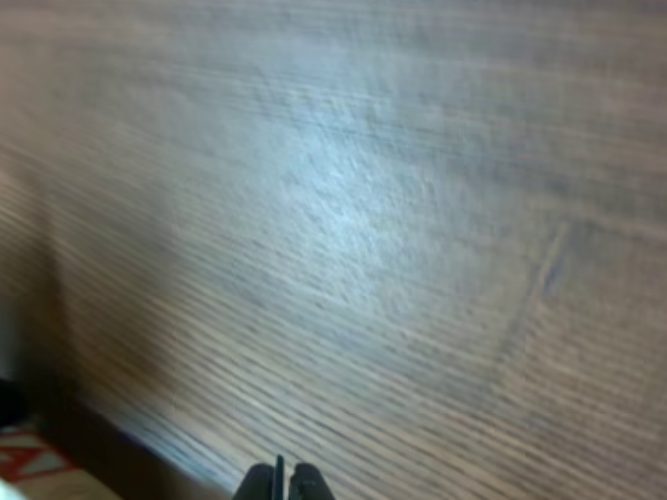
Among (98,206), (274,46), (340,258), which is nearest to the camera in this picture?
(340,258)

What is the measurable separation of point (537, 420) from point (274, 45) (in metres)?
0.13

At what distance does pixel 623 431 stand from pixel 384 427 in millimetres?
54

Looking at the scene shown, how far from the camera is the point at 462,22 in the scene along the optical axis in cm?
16.2

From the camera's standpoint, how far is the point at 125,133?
0.21 metres

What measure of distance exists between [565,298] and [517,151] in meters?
0.04

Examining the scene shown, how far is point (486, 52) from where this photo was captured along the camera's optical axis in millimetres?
158

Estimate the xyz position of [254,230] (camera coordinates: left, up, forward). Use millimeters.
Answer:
(24, 6, 178)

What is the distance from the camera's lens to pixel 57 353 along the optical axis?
20.5cm

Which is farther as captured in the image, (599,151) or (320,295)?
(320,295)

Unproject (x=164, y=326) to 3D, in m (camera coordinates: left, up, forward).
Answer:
(0.054, -0.024, 0.186)

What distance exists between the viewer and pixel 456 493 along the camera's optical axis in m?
0.14

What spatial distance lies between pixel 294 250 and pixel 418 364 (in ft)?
0.15

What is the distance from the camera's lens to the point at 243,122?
18.5cm

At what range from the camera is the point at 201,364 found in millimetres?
179

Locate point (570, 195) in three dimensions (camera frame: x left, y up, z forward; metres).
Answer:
(-0.055, 0.012, 0.144)

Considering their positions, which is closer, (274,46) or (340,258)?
(340,258)

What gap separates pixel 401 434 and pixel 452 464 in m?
0.01

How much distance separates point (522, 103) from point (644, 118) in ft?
0.09

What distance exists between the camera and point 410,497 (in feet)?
0.48

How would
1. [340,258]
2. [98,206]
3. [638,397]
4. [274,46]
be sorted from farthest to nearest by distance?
[98,206] → [274,46] → [340,258] → [638,397]

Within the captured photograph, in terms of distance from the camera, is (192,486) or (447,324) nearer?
(447,324)

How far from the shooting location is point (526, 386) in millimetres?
140
